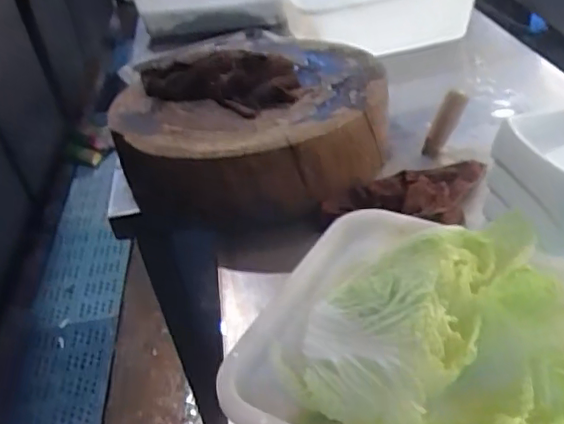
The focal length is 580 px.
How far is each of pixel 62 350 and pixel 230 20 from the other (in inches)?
41.36

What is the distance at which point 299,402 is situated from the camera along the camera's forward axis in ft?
1.48

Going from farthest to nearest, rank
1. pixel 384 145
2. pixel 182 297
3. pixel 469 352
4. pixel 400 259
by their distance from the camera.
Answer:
pixel 182 297
pixel 384 145
pixel 400 259
pixel 469 352

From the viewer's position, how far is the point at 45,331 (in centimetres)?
172.6

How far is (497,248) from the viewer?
1.559 feet

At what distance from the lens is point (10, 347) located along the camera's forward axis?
5.386ft

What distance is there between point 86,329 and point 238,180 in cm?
120.9

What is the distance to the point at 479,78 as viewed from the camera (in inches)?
40.85

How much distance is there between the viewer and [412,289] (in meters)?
0.42

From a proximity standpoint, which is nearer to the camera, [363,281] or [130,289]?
[363,281]

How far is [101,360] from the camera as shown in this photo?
5.243 feet

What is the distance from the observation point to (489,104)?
1.02 meters

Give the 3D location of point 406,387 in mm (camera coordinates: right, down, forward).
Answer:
(83, 116, 382)

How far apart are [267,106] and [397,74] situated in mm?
386

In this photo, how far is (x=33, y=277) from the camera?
5.703ft

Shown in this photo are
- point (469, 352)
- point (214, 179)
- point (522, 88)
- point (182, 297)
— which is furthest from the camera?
point (522, 88)

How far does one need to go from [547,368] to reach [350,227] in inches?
8.61

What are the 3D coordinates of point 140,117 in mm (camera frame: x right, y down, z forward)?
(-199, -133, 809)

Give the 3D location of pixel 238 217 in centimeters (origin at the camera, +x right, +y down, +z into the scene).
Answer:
(-5.6, 0.7, 74.1)

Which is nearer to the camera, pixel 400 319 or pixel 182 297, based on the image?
pixel 400 319

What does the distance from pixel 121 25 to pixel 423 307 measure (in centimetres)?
261.9

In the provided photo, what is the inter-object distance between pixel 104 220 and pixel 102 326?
1.477 feet

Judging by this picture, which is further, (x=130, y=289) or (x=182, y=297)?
(x=130, y=289)
